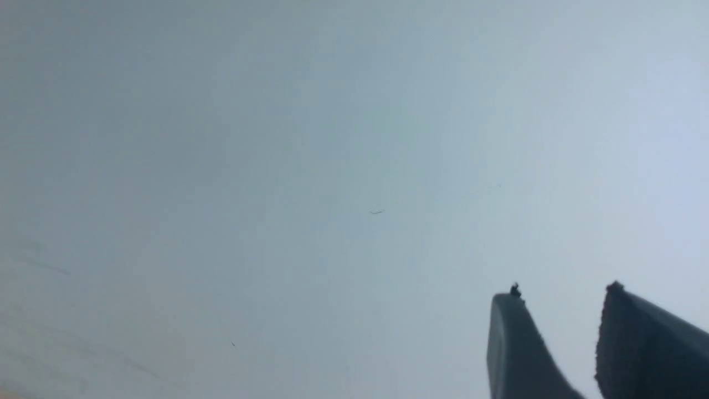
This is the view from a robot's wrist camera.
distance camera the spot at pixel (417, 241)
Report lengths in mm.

Approx. 629 millimeters.

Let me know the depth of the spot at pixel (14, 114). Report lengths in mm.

Approx. 646 millimeters.

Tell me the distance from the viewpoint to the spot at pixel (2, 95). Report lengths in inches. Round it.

Approx. 25 inches.

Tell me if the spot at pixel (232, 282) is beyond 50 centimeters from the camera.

Yes.

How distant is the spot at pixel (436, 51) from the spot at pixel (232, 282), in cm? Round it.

Approx. 39 centimeters.

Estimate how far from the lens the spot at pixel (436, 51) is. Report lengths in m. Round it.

Approx. 0.59 meters.

